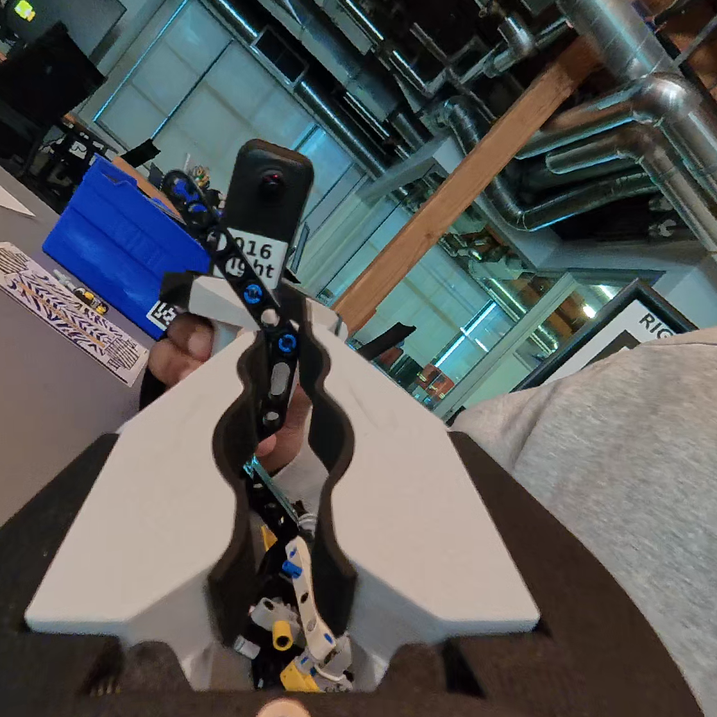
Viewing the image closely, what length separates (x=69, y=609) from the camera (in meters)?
0.06

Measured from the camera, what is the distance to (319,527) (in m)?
0.08

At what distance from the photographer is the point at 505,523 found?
8.0 cm

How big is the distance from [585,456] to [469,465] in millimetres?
300

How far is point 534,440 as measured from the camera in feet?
1.28

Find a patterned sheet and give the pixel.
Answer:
(63, 306)

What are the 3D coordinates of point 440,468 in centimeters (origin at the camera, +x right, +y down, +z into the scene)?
(1.3, 1.9, 8.9)

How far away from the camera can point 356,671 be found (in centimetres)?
21.6

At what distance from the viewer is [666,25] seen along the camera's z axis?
9.840 ft

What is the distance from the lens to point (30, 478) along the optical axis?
19.3 cm

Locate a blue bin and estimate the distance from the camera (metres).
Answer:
(122, 239), 0.466 metres

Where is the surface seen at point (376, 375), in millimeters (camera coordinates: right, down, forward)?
(3, 4, 112)

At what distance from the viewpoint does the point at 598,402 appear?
0.38 meters
